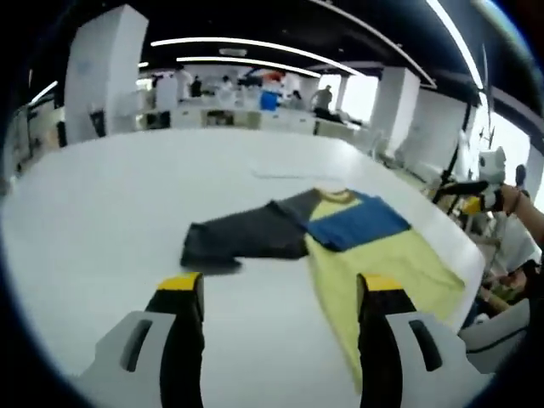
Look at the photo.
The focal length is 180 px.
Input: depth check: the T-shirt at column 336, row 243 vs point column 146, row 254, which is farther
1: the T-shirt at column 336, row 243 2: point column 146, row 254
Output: 1
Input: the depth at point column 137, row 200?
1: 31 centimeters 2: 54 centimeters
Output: 1
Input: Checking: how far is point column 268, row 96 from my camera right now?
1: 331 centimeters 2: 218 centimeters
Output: 2
